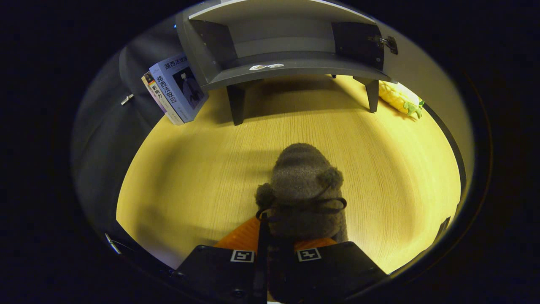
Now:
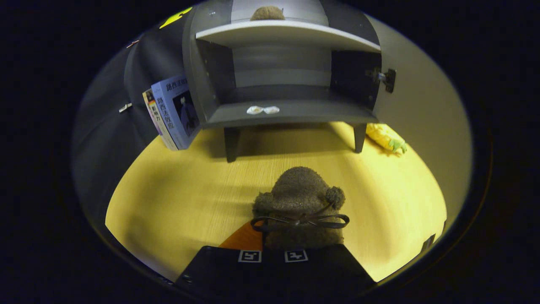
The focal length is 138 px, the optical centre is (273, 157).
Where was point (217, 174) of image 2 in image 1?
[224, 138]
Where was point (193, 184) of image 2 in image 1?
[200, 152]
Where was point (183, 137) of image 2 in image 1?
[188, 109]
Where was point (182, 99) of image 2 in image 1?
[183, 75]
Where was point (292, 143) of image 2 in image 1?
[302, 102]
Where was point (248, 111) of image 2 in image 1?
[250, 69]
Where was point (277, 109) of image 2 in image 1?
[282, 65]
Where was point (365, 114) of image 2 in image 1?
[375, 72]
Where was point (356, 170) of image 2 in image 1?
[373, 129]
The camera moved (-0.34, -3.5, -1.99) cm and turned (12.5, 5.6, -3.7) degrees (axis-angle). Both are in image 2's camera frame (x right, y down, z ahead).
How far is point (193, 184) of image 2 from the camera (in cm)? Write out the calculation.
Match in image 1: (200, 152)
Lens distortion: too large to triangulate
Depth ≈ 26.6 cm
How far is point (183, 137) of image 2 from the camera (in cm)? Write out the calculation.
Match in image 1: (188, 109)
Lens distortion: too large to triangulate
Depth ≈ 34.0 cm
